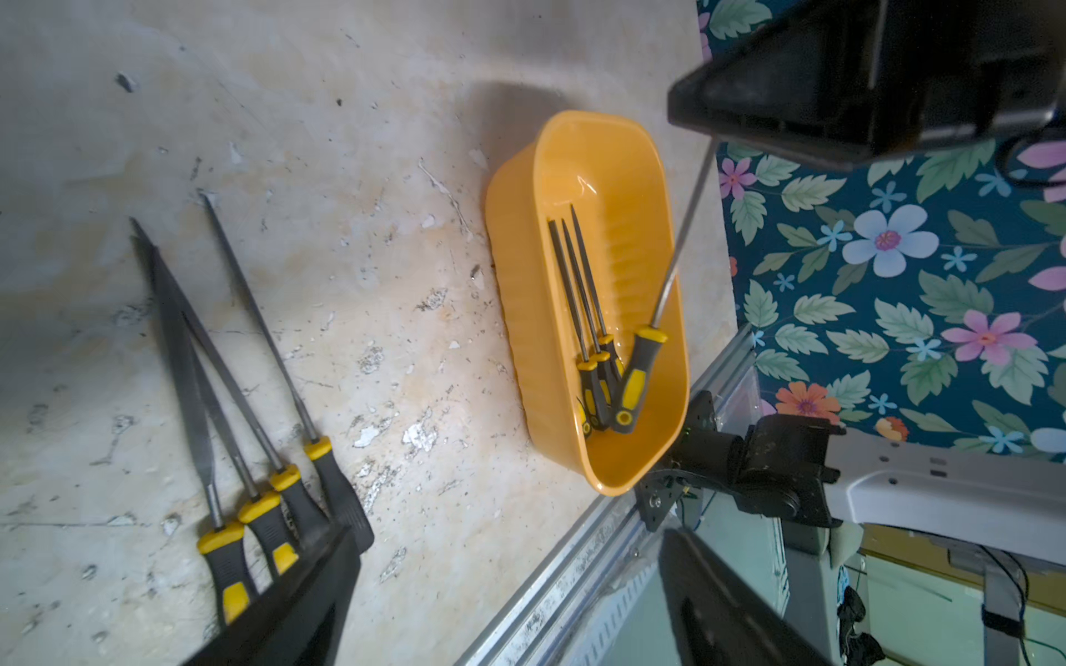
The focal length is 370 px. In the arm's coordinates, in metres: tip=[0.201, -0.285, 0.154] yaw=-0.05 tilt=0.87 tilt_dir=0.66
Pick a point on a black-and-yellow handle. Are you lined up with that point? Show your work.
Black-and-yellow handle: at (220, 544)
Going straight down, the gripper lands at: (339, 446)
Offset right in the image ≈ -0.052 m
Offset up in the image ≈ -0.030 m
Image right, in the arm's axes = (cos(yaw), sin(yaw)) = (cos(-0.05), sin(-0.05)) = (0.999, -0.050)
Image up, in the arm's axes = (-sin(yaw), cos(yaw)) = (0.050, 0.999)
Move = offset right × image right + offset up × image up = -0.052 × (0.999, -0.050) + (-0.030) × (0.050, 0.999) = (-0.053, -0.027) m
New position = tip + move = (0.201, -0.285) + (-0.053, -0.027) = (0.148, -0.312) m
Length of the move = √((-0.053)² + (-0.027)²) = 0.059 m
Lined up (within 0.02 m)? 0.059 ≥ 0.02, so no
